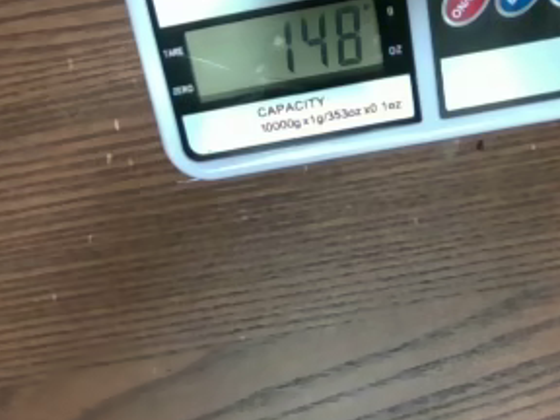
1. the depth at the scale at 409,32?
a. 4.0 inches
b. 2.4 inches
c. 1.4 inches
d. 6.7 inches
d
2. What's the 3D distance the spot at 426,329 to the scale at 409,32?
a. 3.8 inches
b. 2.2 inches
c. 1.3 inches
d. 6.6 inches
a
3. How much farther than the spot at 251,2 is the spot at 69,376 from the camera?
a. 1.4 inches
b. 2.0 inches
b
4. Need depth of the spot at 158,65 from the camera.
a. 6.9 inches
b. 14.4 inches
a
5. From this vantage point, how far off is the spot at 142,168?
a. 7.9 inches
b. 33.5 inches
c. 16.3 inches
d. 69.1 inches
a
6. what is distance between the spot at 69,376 and the spot at 473,393
a. 9.8 inches
b. 5.4 inches
b
